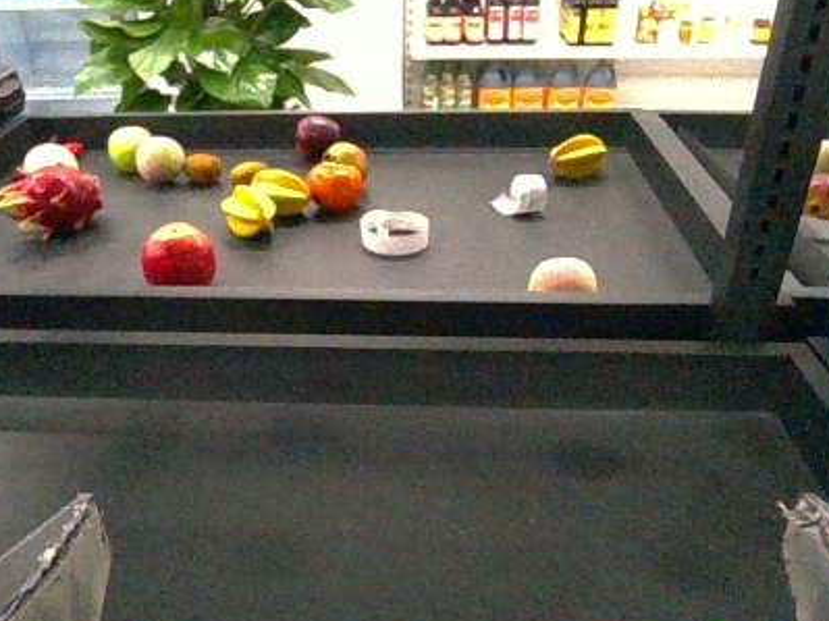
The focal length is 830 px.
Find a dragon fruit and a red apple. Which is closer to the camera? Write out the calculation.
Dragon fruit: at (52, 200), depth ≈ 114.4 cm
Red apple: at (177, 252), depth ≈ 100.9 cm
Depths: 100.9 < 114.4
Closer: red apple
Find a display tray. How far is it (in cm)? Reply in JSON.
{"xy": [638, 266], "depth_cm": 108.5}
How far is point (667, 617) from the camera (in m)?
0.60
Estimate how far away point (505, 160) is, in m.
1.43
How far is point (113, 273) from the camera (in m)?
1.09
